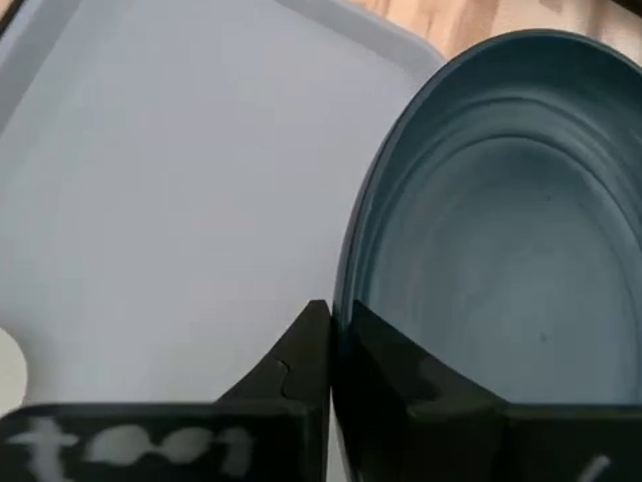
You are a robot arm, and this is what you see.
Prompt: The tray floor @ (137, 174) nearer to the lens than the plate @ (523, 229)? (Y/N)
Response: N

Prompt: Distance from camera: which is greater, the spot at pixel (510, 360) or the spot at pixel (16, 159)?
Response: the spot at pixel (16, 159)

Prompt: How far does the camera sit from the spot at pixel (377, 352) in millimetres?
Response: roughly 77 millimetres

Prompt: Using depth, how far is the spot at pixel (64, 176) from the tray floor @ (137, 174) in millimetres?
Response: roughly 50 millimetres

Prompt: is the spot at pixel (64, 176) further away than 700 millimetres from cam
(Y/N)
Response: N

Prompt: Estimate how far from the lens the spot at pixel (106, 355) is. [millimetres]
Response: roughly 293 millimetres

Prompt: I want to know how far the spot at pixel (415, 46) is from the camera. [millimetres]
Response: roughly 400 millimetres

